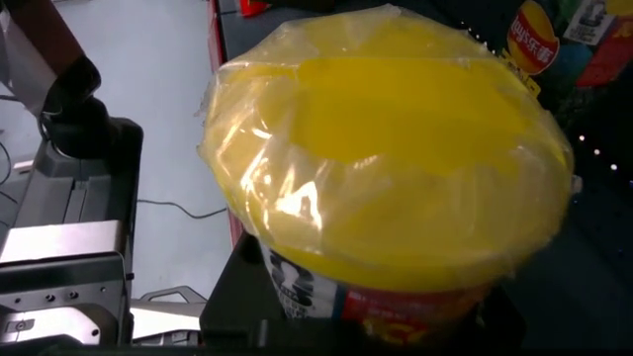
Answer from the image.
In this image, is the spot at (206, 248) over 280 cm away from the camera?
Nope
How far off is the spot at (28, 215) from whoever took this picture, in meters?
0.445 m
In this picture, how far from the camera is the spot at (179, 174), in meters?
1.377 m
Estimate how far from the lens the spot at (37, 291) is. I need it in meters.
0.414 m
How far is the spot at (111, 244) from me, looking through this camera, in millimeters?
441 mm
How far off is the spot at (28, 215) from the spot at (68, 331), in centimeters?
18.0 cm
